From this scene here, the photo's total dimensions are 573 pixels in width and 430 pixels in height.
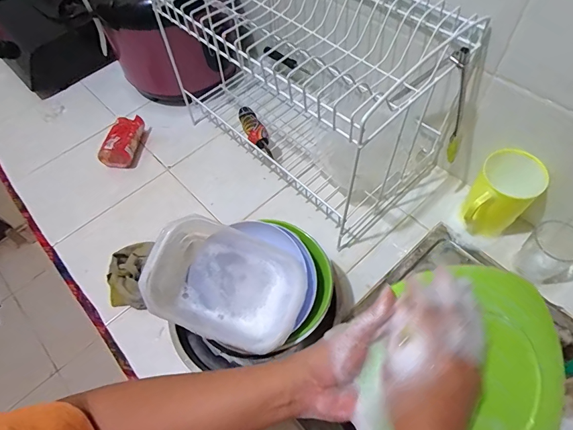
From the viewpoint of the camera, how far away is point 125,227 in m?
0.712

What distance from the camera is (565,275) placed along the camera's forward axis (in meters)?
0.609

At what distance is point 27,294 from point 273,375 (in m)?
1.432

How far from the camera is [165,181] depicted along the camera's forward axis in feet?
2.518

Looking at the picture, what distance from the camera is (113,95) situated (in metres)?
0.856

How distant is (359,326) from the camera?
343 millimetres

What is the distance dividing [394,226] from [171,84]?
2.123 feet

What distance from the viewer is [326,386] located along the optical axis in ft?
1.131

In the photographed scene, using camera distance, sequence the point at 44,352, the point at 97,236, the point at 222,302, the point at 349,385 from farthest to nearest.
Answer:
the point at 44,352, the point at 97,236, the point at 222,302, the point at 349,385

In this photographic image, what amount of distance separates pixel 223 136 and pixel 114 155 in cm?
21.4

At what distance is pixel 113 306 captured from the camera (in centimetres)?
62.5

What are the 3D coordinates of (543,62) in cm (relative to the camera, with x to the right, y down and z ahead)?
(32.0, -19.0, 48.5)

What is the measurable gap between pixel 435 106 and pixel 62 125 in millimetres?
816

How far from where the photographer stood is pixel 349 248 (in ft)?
2.163

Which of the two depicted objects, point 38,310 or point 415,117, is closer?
point 415,117

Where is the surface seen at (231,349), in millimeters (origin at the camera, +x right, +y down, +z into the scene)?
(-64, 158, 457)

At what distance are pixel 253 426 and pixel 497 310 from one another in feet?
0.854

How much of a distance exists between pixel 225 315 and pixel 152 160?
41.7cm

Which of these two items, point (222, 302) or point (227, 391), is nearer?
point (227, 391)

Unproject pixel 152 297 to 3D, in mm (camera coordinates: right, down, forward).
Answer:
(-160, 99, 465)

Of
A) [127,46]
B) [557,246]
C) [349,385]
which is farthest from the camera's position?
[127,46]

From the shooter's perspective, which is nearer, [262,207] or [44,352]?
[262,207]

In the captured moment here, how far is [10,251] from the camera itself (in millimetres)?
1518
